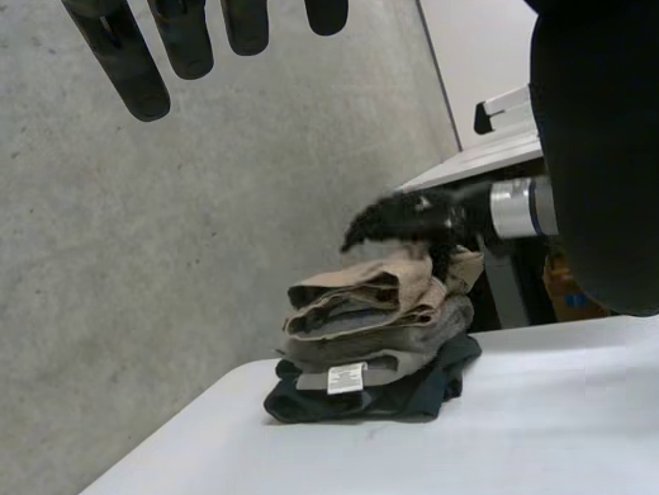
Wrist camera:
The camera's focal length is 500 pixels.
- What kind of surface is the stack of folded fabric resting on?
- A smooth white tabletop
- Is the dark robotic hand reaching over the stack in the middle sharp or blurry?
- Somewhat blurry
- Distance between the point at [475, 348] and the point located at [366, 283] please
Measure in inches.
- 6.8 in
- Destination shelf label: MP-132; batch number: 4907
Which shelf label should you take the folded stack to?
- MP-132
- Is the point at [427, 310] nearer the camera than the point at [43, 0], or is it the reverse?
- The point at [427, 310]
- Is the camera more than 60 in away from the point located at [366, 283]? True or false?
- False
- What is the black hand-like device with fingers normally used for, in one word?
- Grasping
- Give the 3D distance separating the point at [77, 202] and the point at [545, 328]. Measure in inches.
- 27.1 in
